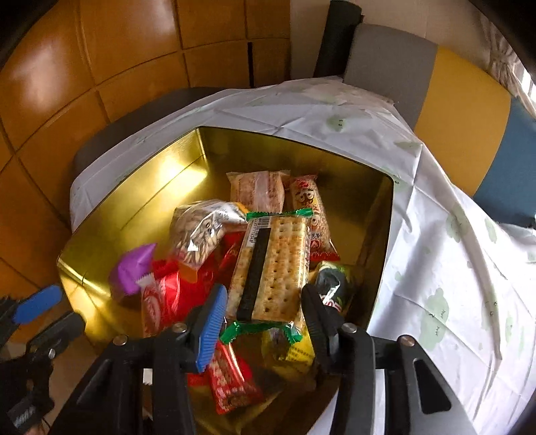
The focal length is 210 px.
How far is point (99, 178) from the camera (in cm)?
30.0
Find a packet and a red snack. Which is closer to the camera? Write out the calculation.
Packet: at (261, 191), depth ≈ 21.3 cm
Red snack: at (233, 390), depth ≈ 10.8 cm
Depths: 10.8 < 21.3
Answer: red snack
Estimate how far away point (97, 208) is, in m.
0.18
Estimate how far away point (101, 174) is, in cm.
30.6
